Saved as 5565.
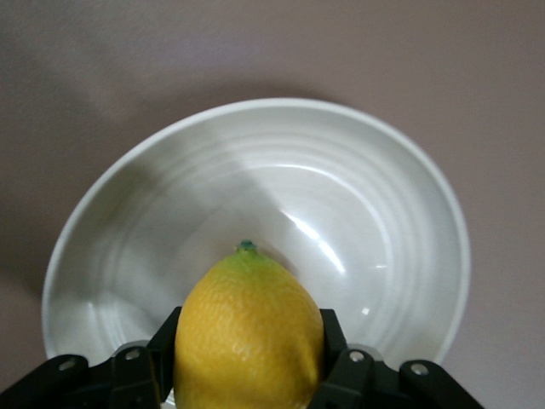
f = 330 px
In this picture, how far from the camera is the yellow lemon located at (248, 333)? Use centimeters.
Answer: 11
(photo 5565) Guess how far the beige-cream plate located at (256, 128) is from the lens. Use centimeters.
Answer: 13
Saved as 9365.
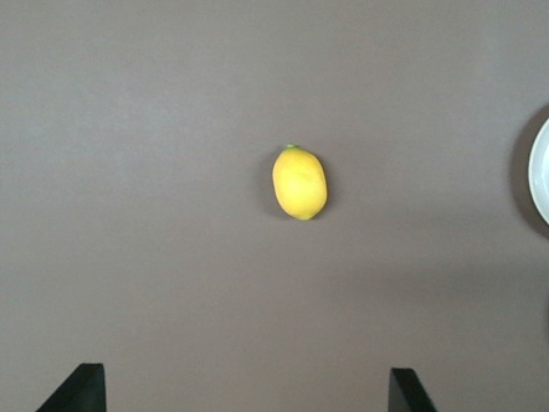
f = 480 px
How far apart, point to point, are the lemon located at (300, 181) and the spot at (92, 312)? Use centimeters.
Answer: 33
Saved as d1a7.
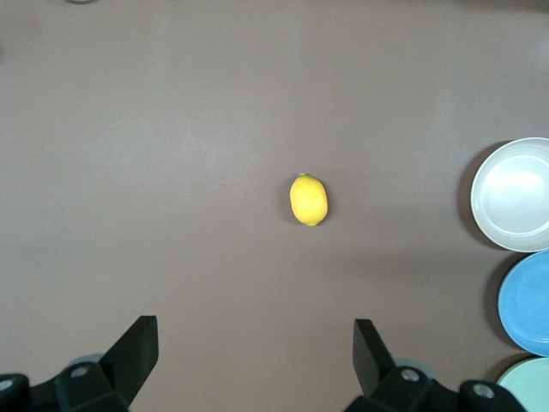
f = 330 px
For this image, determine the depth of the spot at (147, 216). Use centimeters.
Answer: 64
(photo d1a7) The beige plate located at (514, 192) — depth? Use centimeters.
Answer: 58
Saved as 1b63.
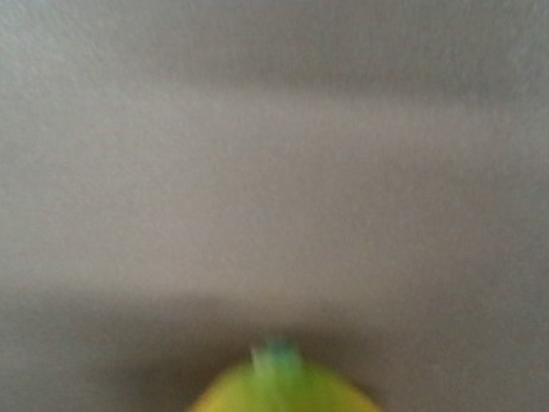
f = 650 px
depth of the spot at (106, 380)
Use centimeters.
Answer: 17
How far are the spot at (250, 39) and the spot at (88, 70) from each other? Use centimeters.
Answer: 3
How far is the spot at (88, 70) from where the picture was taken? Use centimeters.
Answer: 14
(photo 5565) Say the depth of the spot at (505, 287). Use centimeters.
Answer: 21
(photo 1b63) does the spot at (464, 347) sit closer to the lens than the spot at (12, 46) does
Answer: no
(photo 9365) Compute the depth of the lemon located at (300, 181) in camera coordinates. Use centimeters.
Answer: 56
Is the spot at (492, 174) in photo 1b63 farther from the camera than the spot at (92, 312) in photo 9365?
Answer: no
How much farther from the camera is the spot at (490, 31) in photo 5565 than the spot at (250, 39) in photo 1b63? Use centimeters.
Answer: 2
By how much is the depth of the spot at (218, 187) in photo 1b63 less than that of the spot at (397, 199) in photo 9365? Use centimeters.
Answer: 47
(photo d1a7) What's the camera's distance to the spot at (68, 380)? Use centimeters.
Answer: 10
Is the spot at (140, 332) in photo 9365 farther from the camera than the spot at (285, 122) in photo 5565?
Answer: yes
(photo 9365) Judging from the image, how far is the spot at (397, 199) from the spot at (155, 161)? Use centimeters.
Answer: 31
